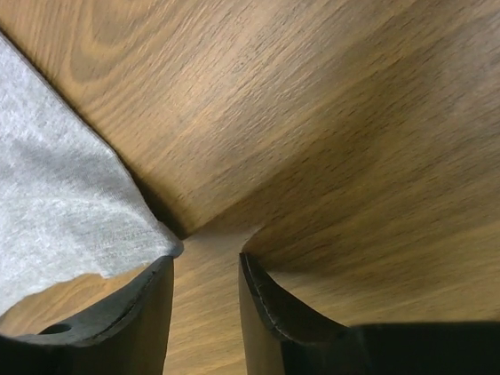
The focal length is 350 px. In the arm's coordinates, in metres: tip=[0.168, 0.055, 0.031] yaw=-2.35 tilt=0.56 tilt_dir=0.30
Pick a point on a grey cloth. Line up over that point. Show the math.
Grey cloth: at (39, 206)
Where the gripper would land: (215, 249)
Error right in the image: about -0.095 m
Error up in the image: about 0.003 m
Image right, in the arm's axes = (cos(yaw), sin(yaw)) = (cos(-2.35), sin(-2.35)) = (-0.703, -0.711)
Image up, in the arm's axes = (-sin(yaw), cos(yaw)) = (0.711, -0.703)
Move = error right * image right + error up * image up = -0.095 * (-0.703, -0.711) + 0.003 * (0.711, -0.703) = (0.069, 0.065) m
Target = tip + move = (0.168, 0.055) + (0.069, 0.065) = (0.237, 0.120) m
Distance to move = sqrt(0.069^2 + 0.065^2) = 0.095 m
Lined up already (within 0.02 m)? 0.095 >= 0.02, so no
